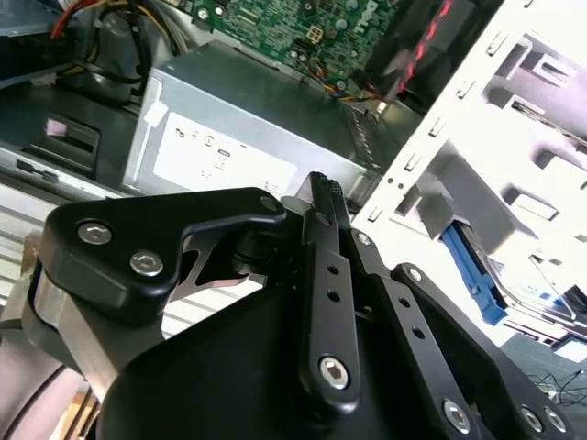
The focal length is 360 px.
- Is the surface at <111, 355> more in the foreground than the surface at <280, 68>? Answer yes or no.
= yes
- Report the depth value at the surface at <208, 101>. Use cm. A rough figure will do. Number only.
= 20
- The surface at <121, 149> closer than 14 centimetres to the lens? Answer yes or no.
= no
